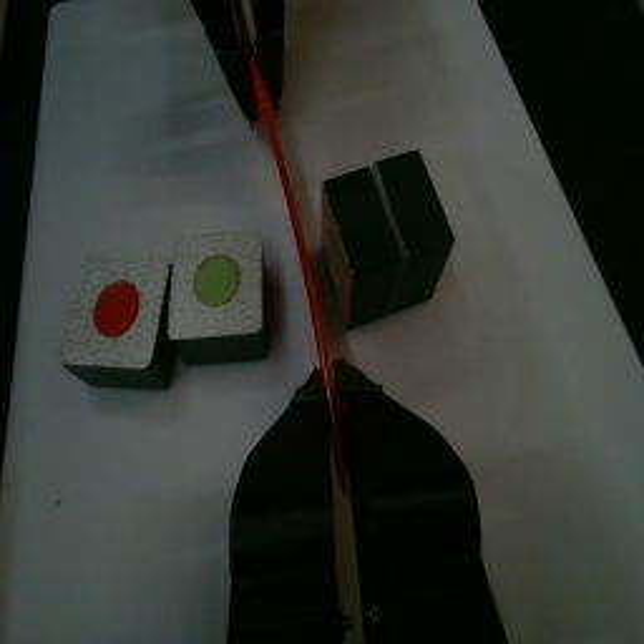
Tell me how far into the scene the double block located at column 386, row 232 sits, measured from the camera. Reply in plain English.

The depth is 12.7cm.

